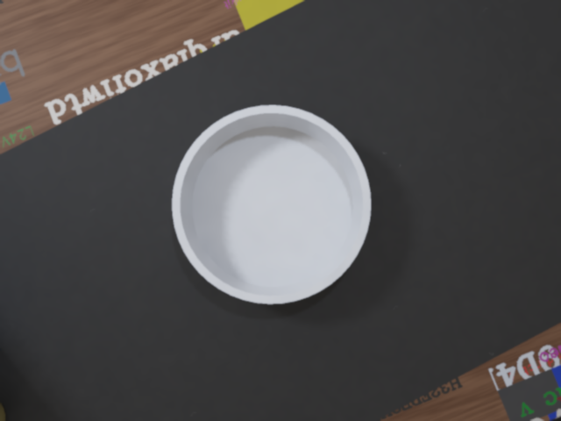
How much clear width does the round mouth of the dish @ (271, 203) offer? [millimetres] 117 mm
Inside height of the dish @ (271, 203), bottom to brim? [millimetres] 28 mm
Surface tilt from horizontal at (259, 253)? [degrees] 0°
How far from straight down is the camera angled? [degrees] 3°
